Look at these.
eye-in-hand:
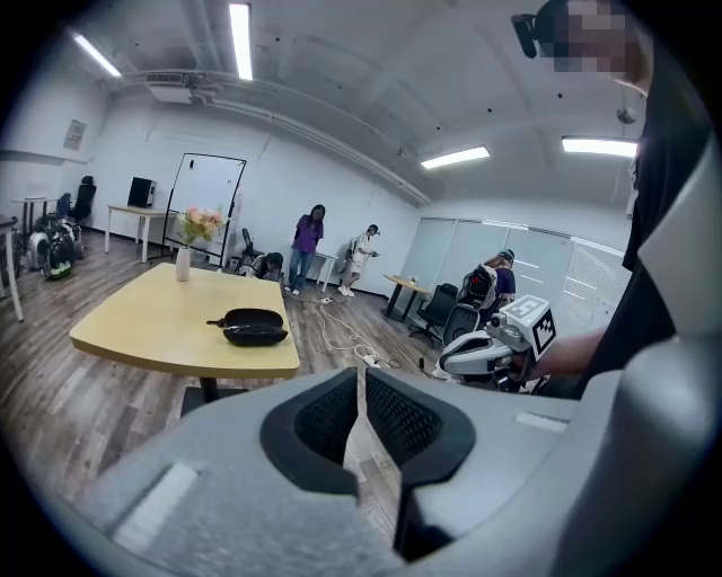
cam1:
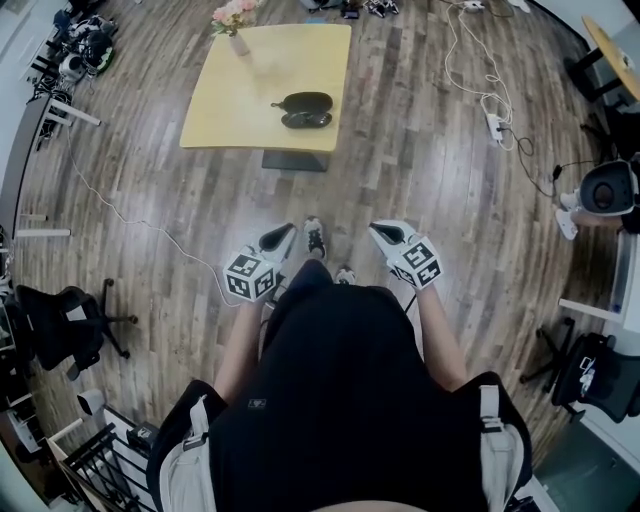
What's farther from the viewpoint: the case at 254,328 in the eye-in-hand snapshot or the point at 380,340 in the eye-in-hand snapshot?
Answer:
the point at 380,340 in the eye-in-hand snapshot
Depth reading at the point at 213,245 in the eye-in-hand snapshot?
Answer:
around 246 centimetres
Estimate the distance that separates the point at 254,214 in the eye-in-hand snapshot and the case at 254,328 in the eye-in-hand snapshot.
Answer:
around 348 centimetres
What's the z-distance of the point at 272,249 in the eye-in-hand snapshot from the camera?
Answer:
around 328 centimetres
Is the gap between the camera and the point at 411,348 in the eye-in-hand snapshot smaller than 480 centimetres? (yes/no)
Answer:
yes
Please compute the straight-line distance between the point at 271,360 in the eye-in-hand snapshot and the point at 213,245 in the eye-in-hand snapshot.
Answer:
around 332 centimetres
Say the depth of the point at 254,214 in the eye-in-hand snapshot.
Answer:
around 294 centimetres
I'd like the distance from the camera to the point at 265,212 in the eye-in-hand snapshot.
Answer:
around 302 centimetres
